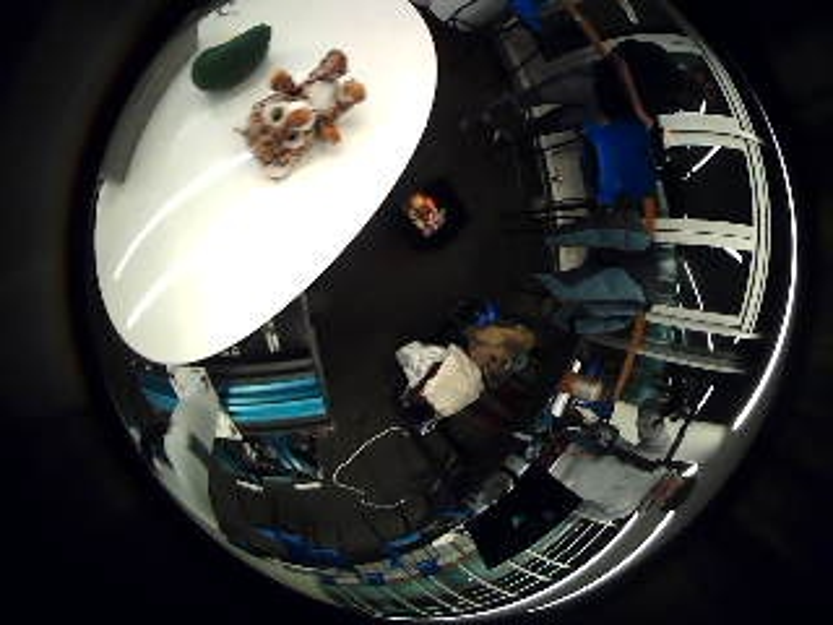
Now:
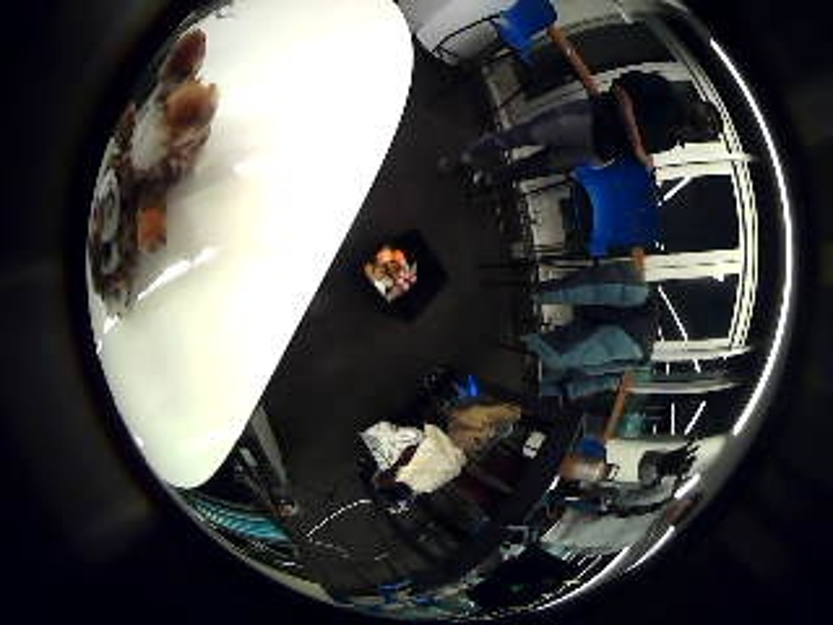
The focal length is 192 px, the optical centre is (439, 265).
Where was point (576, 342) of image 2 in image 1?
[583, 278]
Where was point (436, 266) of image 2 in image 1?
[461, 213]
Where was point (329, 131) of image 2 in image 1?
[402, 106]
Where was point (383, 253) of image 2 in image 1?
[416, 199]
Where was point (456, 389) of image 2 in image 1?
[477, 315]
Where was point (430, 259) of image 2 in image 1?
[457, 206]
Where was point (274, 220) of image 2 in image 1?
[385, 142]
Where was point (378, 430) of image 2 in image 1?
[410, 348]
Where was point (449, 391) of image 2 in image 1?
[471, 319]
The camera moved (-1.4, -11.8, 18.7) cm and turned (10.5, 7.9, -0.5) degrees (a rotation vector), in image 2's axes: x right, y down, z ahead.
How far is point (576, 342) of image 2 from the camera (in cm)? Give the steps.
Match in image 1: (583, 278)
Lens distortion: too large to triangulate
Depth ≈ 74.7 cm
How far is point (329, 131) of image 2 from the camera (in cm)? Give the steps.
Match in image 1: (402, 106)
Lens distortion: too large to triangulate
Depth ≈ 12.6 cm
